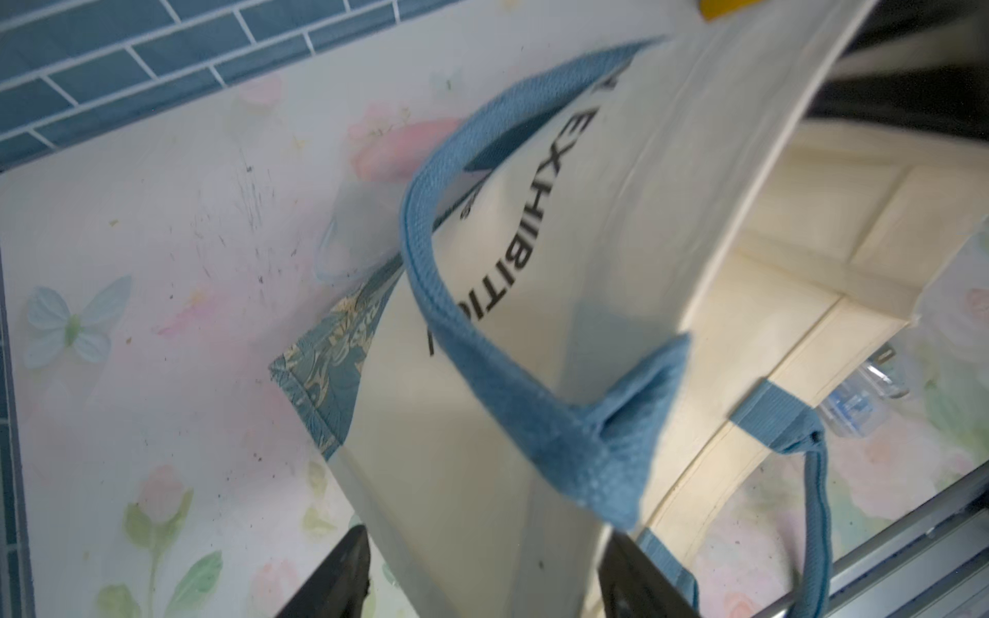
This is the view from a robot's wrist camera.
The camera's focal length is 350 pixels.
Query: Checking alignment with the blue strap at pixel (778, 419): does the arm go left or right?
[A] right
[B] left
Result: A
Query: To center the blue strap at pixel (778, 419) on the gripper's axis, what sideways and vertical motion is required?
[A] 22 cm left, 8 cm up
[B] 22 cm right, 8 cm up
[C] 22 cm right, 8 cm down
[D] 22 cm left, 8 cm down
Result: C
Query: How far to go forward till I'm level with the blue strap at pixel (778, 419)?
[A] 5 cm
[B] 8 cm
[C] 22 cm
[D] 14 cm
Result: D
